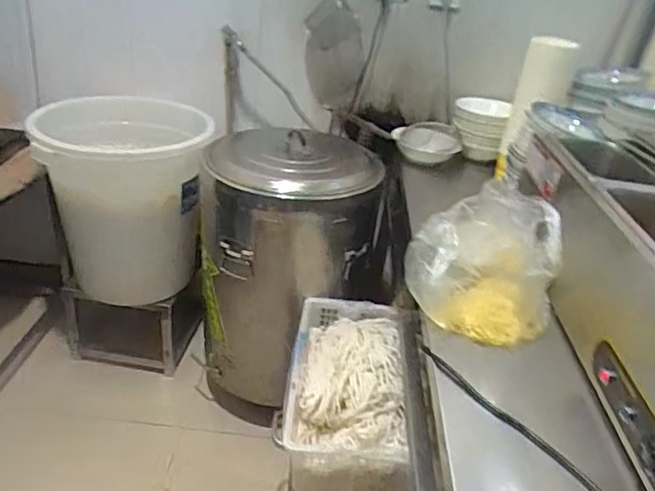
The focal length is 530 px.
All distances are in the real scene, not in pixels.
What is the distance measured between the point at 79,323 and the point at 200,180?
0.920 m

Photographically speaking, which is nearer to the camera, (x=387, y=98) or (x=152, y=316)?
(x=387, y=98)

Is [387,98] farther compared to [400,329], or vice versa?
[387,98]

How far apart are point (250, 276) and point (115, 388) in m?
0.765

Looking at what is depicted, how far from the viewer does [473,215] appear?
871 mm

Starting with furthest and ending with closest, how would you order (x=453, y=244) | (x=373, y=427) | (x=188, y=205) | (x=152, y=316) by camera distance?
(x=152, y=316) > (x=188, y=205) > (x=373, y=427) > (x=453, y=244)

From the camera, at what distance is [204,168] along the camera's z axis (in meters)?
1.370

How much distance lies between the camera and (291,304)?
1423 mm

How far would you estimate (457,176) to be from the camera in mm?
1494

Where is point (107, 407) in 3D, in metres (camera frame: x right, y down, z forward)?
(-0.704, 0.518, 1.705)

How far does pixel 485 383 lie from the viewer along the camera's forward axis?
0.909m

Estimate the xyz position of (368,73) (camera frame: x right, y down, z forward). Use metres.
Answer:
(0.109, -0.458, 1.426)

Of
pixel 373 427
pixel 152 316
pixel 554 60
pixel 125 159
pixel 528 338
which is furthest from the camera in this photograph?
pixel 152 316

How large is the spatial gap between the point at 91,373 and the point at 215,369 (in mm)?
502

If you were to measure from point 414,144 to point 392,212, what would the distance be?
32.2cm

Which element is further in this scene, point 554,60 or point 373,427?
point 554,60

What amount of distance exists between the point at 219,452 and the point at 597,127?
1.315m

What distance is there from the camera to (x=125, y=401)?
5.650 ft

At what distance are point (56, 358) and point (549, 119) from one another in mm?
1726

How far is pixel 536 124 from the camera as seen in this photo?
1225mm

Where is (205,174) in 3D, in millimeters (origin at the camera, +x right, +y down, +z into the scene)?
(-306, -179, 1340)

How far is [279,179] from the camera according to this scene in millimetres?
1301

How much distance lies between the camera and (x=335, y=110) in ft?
4.984
